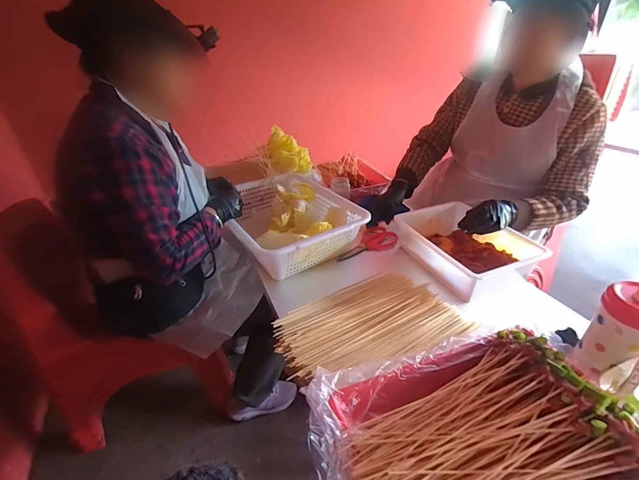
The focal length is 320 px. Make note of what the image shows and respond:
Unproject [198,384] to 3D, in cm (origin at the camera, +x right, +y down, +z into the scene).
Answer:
(-39.4, 46.8, 103.7)

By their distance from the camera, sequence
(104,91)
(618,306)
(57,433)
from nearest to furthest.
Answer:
(618,306)
(104,91)
(57,433)

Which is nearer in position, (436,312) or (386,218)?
(436,312)

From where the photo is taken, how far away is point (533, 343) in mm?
482

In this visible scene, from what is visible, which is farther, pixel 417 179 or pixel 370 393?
pixel 417 179

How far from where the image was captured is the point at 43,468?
0.996 metres

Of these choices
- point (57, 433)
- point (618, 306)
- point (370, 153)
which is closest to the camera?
point (618, 306)

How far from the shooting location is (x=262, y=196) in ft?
3.556

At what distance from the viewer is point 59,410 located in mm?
978

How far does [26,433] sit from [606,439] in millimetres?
1414

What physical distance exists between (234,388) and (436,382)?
0.751m

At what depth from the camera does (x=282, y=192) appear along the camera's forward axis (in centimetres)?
103.0

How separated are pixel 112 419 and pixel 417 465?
103.7cm

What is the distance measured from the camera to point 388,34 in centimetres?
202.8

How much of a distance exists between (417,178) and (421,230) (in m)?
0.205

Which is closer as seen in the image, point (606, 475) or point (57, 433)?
point (606, 475)

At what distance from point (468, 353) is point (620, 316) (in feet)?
0.707

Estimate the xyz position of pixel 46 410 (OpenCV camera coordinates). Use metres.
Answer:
(-0.831, 0.519, 0.974)

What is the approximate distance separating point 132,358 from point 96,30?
0.856m

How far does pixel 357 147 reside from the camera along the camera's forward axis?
8.028ft

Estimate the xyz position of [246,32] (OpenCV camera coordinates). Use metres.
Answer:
(-0.332, -0.947, 1.461)

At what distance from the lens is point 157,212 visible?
0.621 metres

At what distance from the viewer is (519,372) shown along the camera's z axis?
47.2cm
